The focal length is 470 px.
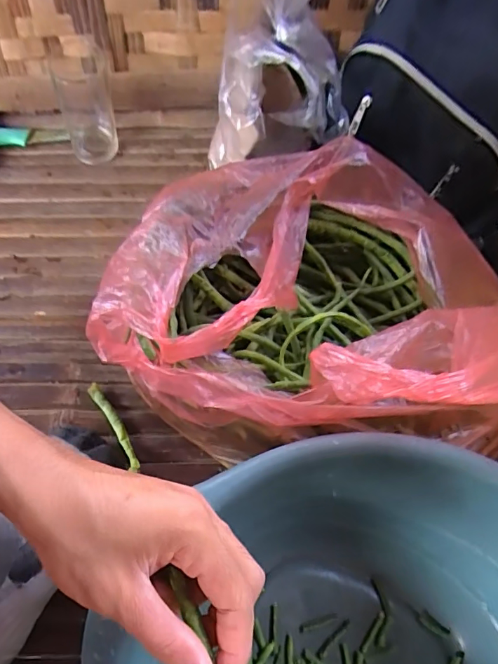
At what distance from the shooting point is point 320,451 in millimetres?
314

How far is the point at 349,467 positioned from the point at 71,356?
32.3 centimetres

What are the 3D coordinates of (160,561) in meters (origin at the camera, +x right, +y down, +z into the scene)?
(-0.038, 0.102, 0.186)

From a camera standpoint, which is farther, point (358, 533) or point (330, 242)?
point (330, 242)

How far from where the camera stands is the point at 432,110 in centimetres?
52.7

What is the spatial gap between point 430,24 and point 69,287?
1.404ft

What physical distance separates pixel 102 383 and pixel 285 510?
0.779 ft

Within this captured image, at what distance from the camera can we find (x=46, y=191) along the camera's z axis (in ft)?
1.999

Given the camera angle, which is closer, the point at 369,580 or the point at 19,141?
the point at 369,580

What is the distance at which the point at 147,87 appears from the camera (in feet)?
2.156

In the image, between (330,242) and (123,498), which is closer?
(123,498)

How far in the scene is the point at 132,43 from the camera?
62.0 centimetres

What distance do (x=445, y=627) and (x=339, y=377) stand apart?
10.63 inches

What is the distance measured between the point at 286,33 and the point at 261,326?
29.5cm

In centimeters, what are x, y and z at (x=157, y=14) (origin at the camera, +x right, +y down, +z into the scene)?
(-11.0, -33.5, 60.2)

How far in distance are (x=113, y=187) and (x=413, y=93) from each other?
0.337 meters

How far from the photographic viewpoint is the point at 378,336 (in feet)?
1.150

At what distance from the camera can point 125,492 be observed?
189 millimetres

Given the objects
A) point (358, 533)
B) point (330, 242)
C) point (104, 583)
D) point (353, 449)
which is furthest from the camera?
point (330, 242)

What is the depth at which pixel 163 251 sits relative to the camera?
0.378 m

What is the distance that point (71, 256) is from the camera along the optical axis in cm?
56.4

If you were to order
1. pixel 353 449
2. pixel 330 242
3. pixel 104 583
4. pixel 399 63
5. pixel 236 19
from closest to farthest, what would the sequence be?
pixel 104 583 < pixel 353 449 < pixel 330 242 < pixel 399 63 < pixel 236 19

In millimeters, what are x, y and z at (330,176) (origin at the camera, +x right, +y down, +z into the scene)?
(62, -118, 442)
